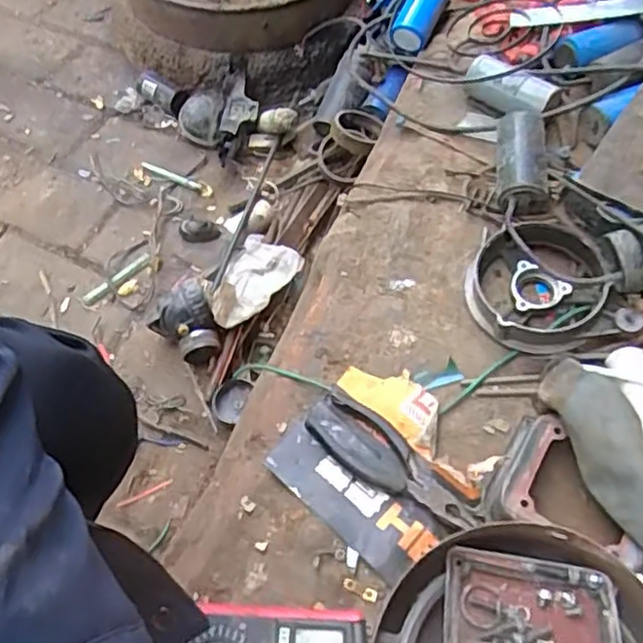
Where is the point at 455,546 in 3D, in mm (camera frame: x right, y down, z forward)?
(93, 155, 486)

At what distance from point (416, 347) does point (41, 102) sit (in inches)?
32.43

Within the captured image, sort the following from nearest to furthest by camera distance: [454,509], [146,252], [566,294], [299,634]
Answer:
[299,634] → [454,509] → [566,294] → [146,252]

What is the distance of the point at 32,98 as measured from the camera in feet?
3.615

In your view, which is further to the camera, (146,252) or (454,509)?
(146,252)

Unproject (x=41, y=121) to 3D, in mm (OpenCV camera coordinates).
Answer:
(-465, -332, 1069)

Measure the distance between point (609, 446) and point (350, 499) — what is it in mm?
210

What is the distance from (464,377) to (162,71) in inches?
30.11

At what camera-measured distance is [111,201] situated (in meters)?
0.973

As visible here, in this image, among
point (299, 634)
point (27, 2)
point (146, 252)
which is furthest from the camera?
point (27, 2)

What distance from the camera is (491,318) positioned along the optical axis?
637mm

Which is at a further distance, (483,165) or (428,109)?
(428,109)

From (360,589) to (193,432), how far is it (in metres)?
0.313

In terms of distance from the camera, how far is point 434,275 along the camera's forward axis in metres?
0.695

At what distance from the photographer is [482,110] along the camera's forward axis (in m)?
0.802

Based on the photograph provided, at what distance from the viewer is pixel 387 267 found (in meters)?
0.711

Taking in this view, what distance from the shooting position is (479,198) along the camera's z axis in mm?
728

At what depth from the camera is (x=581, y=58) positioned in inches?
31.85

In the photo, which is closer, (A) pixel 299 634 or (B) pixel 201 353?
(A) pixel 299 634

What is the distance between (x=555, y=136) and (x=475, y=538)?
50.5cm

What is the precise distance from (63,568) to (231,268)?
652 millimetres

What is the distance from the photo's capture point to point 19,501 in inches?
9.53

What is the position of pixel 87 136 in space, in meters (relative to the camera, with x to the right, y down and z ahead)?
(-0.379, -0.298, 1.047)
